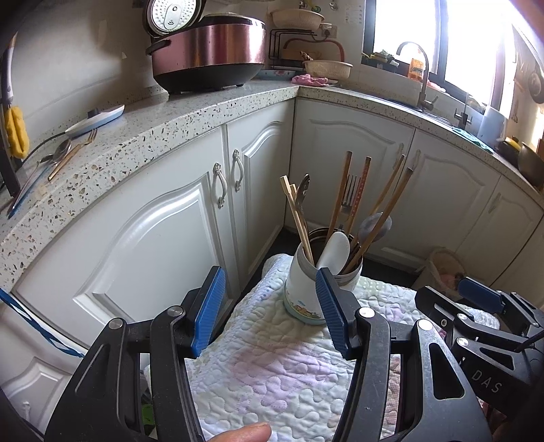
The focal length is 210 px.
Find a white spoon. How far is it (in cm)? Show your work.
Position in the image: (335, 254)
Endpoints: (324, 247), (347, 259)
Size in the image = √((347 − 324)² + (259 − 247)²) = 26 px
Real size ≈ 3.1 cm
Distance from the camera = focal length × real size ÷ size in the image = 210 × 3.1 ÷ 26 = 25.0 cm
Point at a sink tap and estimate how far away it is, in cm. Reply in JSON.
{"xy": [422, 102], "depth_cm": 73.7}
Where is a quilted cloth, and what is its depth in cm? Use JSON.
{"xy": [274, 369], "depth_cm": 24.2}
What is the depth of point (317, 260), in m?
0.278
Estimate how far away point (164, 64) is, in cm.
38.7
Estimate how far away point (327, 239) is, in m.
0.276
